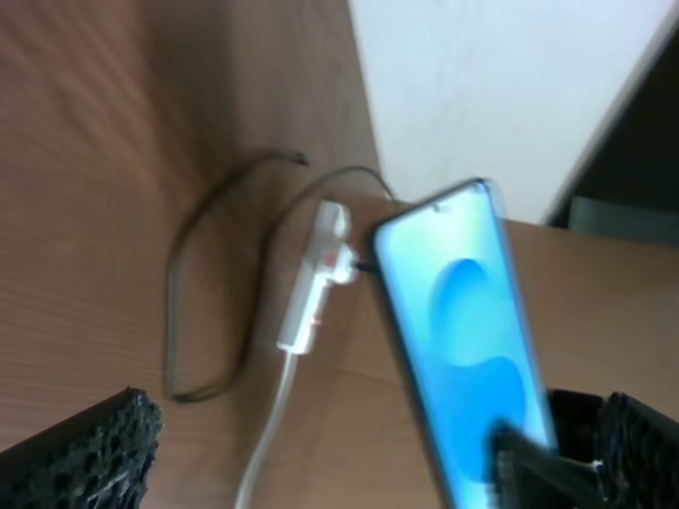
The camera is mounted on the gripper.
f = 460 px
Q1. Judge whether pixel (299, 160) lies more than 20 centimeters away from the camera. Write 1 for yes and 0 for no.
A1. 1

Q2. Judge whether pixel (412, 187) lies more than 200 centimeters away from the camera. Write 1 for yes and 0 for no.
A2. 0

Q3. Judge whether pixel (528, 316) lies more than 200 centimeters away from the camera. Write 1 for yes and 0 for no.
A3. 0

